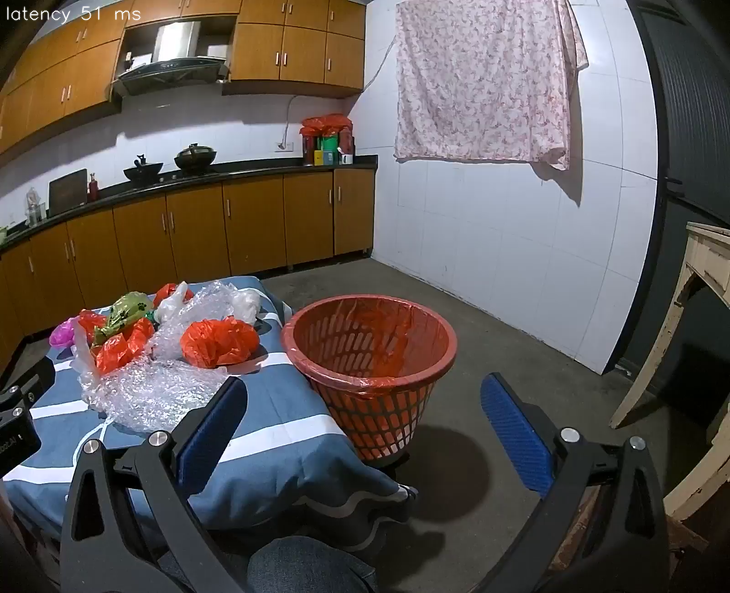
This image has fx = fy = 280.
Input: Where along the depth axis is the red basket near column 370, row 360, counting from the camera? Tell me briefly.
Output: That's 0.61 m.
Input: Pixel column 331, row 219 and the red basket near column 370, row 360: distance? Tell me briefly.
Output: Straight line: 1.62 m.
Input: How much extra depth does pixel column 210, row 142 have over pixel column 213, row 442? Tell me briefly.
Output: Pixel column 210, row 142 is 1.68 m farther back.
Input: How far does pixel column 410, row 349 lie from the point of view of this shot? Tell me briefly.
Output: Around 0.56 m.
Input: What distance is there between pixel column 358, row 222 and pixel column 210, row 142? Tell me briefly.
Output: It comes to 1.41 m.
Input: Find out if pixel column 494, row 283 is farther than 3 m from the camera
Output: no
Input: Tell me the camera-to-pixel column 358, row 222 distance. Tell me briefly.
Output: 2.18 m or so.
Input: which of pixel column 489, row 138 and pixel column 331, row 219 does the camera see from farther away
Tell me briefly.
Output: The farther one is pixel column 331, row 219.
